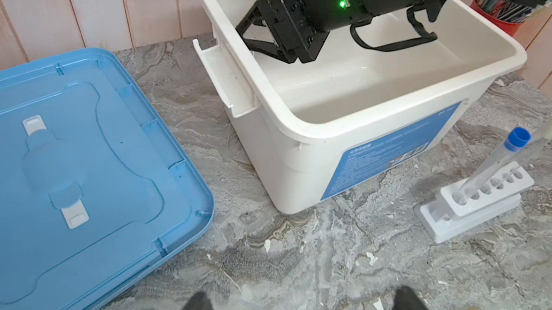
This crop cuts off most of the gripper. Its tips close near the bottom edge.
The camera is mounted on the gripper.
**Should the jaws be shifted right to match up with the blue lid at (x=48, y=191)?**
No

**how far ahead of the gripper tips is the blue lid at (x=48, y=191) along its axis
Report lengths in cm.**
22.8 centimetres

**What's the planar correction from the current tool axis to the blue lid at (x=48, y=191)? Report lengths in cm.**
26.7 centimetres left and 13.8 centimetres down

